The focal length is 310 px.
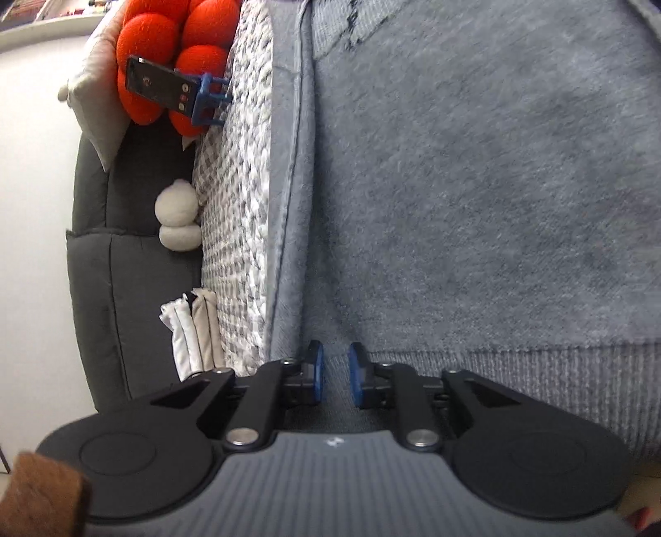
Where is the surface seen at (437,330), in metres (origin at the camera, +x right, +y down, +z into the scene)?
(0.041, 0.022, 0.112)

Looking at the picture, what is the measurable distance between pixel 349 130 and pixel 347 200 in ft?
0.12

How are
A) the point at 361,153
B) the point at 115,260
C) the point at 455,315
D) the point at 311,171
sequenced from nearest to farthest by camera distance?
1. the point at 455,315
2. the point at 361,153
3. the point at 311,171
4. the point at 115,260

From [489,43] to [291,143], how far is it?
118mm

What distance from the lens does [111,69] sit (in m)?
0.37

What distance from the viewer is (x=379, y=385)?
0.09 metres

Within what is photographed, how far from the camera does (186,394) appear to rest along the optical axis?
7.6 cm

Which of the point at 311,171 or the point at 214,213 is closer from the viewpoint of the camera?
the point at 311,171

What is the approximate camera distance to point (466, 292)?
10.1 cm

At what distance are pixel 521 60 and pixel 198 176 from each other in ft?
1.96

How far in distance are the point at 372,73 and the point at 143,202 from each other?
30.16 inches

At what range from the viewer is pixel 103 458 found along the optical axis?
3.9cm

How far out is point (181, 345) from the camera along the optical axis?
0.51 meters

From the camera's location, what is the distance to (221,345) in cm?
54.2

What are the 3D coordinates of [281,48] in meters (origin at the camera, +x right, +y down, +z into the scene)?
(-0.039, -0.173, 0.187)

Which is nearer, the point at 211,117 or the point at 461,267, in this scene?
the point at 461,267

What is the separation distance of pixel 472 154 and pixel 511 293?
1.92 inches

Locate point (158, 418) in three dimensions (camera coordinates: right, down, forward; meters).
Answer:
(-0.040, 0.033, 0.057)

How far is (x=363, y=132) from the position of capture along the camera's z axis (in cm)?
13.8

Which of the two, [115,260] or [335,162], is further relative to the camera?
[115,260]

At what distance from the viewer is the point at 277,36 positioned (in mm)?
195

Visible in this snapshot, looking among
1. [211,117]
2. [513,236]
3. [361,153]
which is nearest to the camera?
[513,236]

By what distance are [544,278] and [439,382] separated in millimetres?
45
